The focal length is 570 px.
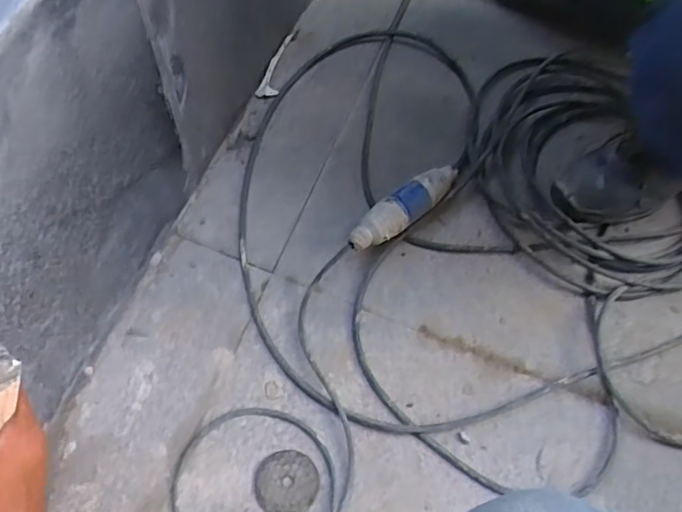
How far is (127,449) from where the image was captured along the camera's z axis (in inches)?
25.47

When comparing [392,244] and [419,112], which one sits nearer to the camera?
[392,244]

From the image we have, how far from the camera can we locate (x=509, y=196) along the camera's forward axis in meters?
0.780

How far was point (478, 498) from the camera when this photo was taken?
64.6 cm

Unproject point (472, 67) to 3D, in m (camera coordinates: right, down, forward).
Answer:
(0.205, -0.293, 0.893)

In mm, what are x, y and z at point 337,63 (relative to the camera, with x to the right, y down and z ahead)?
(-5, -290, 864)

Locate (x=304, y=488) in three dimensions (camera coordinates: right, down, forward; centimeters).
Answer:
(-4.0, 26.1, 64.1)

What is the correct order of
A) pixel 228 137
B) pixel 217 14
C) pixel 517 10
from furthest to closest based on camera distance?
1. pixel 517 10
2. pixel 228 137
3. pixel 217 14

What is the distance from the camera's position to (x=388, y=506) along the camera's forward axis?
0.640 metres

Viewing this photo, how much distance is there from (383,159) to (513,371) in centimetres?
33.3

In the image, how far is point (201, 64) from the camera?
2.139ft

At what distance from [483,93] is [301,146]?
0.927 feet

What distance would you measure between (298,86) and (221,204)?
220mm

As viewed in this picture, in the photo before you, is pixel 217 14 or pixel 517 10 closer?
pixel 217 14

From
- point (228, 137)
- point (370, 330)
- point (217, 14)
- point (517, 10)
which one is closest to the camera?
point (217, 14)

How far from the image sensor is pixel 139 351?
0.687 meters

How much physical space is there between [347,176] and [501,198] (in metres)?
0.214

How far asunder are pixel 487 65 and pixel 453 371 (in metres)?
0.486

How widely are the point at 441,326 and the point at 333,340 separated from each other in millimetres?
137

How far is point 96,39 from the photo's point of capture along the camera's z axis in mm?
456

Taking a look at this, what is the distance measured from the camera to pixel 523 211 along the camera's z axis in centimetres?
77.0

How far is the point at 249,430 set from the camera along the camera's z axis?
26.18 inches

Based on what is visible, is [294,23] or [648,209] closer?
[648,209]
